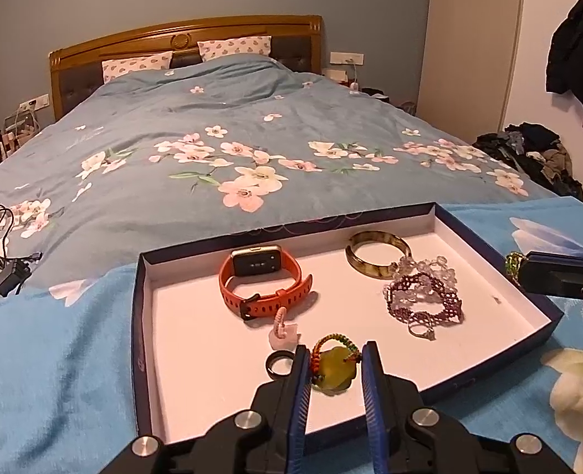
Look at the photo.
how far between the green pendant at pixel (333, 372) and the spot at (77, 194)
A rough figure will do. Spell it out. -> Six hundred eighty-five millimetres.
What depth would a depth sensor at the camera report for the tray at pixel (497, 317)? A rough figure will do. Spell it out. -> Two hundred thirty-nine millimetres.
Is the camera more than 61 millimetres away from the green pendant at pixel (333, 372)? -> Yes.
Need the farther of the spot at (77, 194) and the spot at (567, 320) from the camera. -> The spot at (77, 194).
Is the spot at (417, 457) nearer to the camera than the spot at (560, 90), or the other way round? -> The spot at (417, 457).
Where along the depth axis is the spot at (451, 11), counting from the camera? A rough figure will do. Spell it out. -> One thousand eight hundred thirty-three millimetres.
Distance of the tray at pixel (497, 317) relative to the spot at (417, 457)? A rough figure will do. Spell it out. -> Two hundred twenty-six millimetres.
